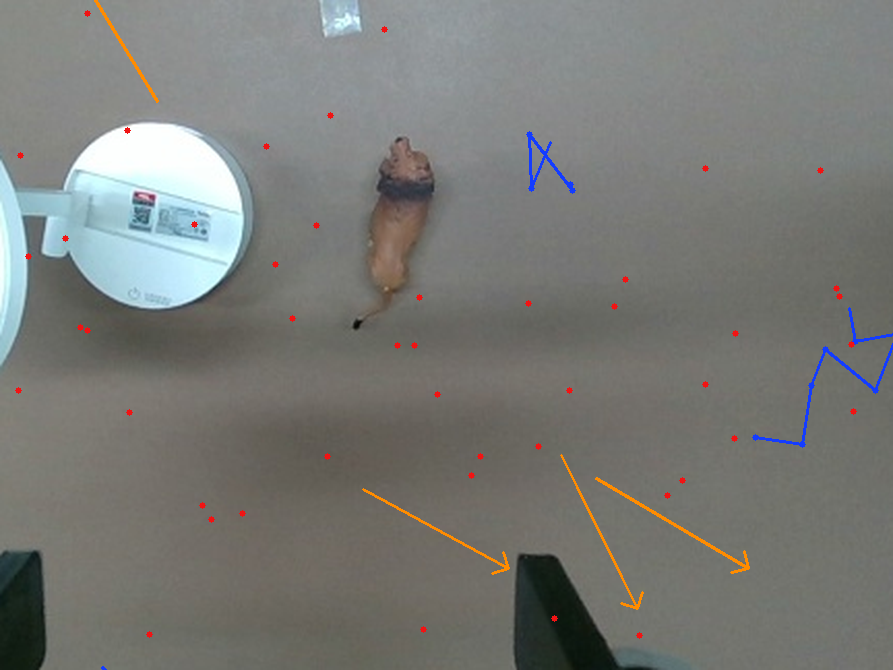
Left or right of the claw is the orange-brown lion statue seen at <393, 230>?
right
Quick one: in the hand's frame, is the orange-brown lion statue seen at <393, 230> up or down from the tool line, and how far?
up: 2.3 in
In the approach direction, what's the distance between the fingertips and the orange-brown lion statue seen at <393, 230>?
12.5 in
